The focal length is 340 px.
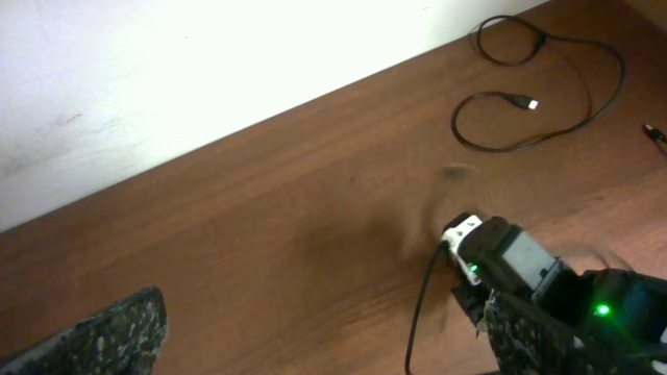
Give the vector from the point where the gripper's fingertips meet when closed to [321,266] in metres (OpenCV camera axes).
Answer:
(-0.020, 0.093, 0.456)

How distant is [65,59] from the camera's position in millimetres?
430

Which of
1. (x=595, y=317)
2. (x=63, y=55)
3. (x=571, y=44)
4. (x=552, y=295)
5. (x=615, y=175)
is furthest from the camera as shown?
(x=571, y=44)

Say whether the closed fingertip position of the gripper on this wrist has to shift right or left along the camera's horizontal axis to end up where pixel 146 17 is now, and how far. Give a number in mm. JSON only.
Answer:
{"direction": "left", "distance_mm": 240}

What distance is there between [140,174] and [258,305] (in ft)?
1.167

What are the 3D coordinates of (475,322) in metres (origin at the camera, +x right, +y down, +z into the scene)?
(0.178, 0.168, 0.422)

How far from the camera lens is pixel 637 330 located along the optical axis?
229 mm

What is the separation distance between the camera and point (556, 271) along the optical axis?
303 millimetres

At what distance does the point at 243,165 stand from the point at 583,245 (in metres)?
0.593

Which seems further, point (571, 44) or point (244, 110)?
point (571, 44)

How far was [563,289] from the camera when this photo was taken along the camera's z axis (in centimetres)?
29.9

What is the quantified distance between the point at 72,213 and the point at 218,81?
0.381 meters

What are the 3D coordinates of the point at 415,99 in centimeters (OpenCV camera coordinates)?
(16.1, -17.8, 67.5)

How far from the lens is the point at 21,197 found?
582 mm

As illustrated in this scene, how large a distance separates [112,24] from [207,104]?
190mm

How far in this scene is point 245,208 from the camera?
0.606 meters

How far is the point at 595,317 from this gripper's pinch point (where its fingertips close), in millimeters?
257

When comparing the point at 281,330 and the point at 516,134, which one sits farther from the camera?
the point at 516,134

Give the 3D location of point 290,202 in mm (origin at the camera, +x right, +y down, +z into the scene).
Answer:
(-78, 25, 603)

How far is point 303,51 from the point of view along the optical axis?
58.4 cm

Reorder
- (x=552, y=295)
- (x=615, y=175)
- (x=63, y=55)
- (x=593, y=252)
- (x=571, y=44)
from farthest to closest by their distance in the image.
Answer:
(x=571, y=44)
(x=615, y=175)
(x=593, y=252)
(x=63, y=55)
(x=552, y=295)

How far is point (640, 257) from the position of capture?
0.515m

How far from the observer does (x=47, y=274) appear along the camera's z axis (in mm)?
583

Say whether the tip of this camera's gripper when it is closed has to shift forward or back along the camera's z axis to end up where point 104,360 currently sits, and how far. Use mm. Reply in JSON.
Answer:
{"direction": "back", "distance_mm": 26}

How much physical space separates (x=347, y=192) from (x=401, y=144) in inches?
5.51

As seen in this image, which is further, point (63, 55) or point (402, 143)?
point (402, 143)

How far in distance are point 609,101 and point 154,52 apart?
790mm
